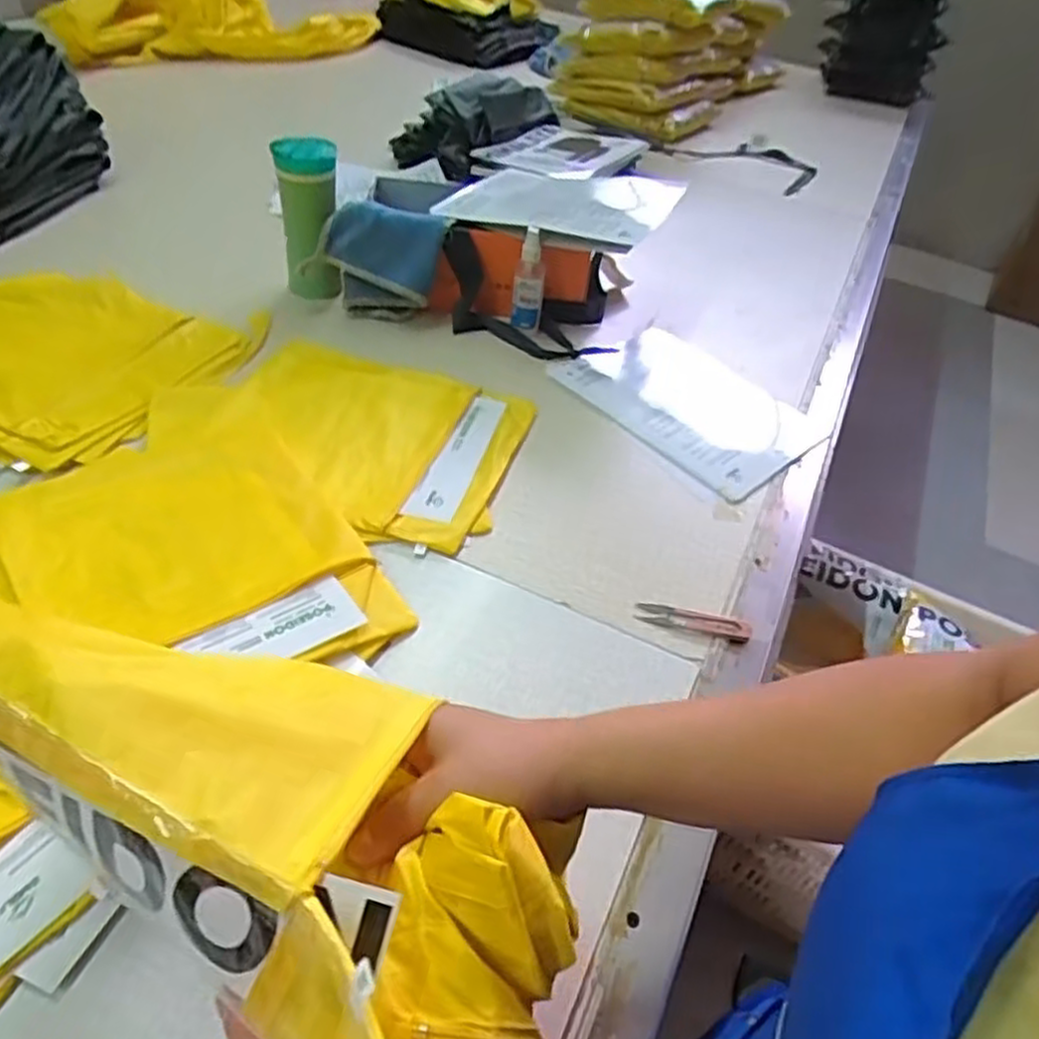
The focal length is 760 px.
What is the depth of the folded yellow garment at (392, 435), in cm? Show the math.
Edges: (250, 378), (522, 444)
Actual size ~ 30.4 cm
Apparent size = sqrt((522 - 250)**2 + (444 - 378)**2) = 280 px
Depth = focal length * actual size / apparent size = 760 * 30.4 / 280 = 82.5 cm
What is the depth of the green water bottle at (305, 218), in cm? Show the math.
Edges: (302, 137), (307, 299)
Actual size ~ 20.6 cm
Apparent size = sqrt((307 - 302)**2 + (299 - 137)**2) = 162 px
Depth = focal length * actual size / apparent size = 760 * 20.6 / 162 = 96.6 cm
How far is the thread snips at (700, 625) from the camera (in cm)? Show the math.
Edges: (634, 607), (751, 635)
Actual size ~ 11.0 cm
Apparent size = sqrt((751 - 634)**2 + (635 - 607)**2) = 120 px
Depth = focal length * actual size / apparent size = 760 * 11.0 / 120 = 69.7 cm
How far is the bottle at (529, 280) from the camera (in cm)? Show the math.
Edges: (536, 228), (525, 332)
Actual size ~ 13.6 cm
Apparent size = sqrt((536 - 525)**2 + (332 - 228)**2) = 105 px
Depth = focal length * actual size / apparent size = 760 * 13.6 / 105 = 98.4 cm
